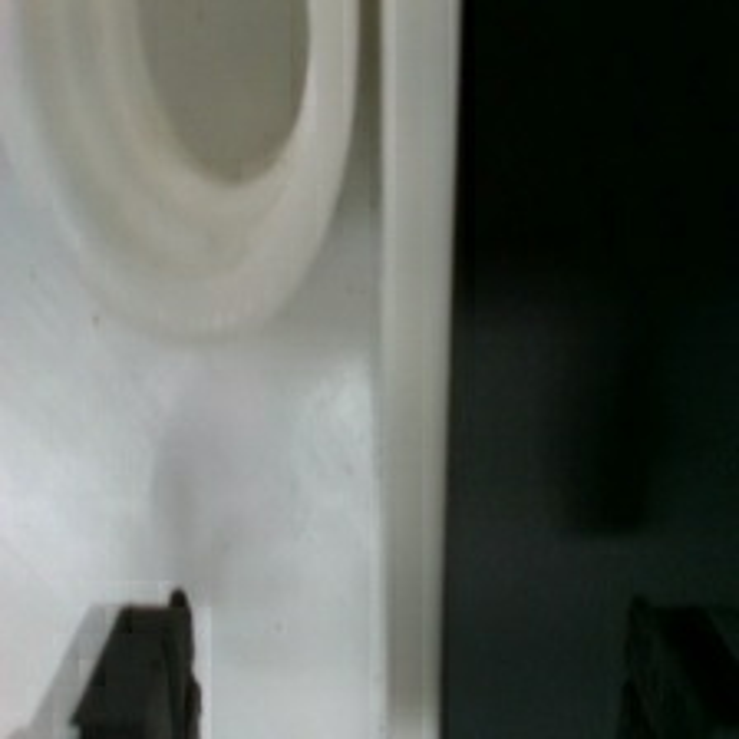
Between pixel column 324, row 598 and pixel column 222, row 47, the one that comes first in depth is pixel column 222, row 47.
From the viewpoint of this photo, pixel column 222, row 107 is 9 cm away.
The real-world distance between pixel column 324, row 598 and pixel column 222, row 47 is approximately 6 cm.
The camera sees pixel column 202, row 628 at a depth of 11 cm.
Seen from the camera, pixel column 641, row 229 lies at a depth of 9 cm.
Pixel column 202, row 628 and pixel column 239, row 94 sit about 6 cm from each other.
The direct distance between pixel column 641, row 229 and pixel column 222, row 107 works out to 7 cm.
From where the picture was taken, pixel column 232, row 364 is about 10 cm away.
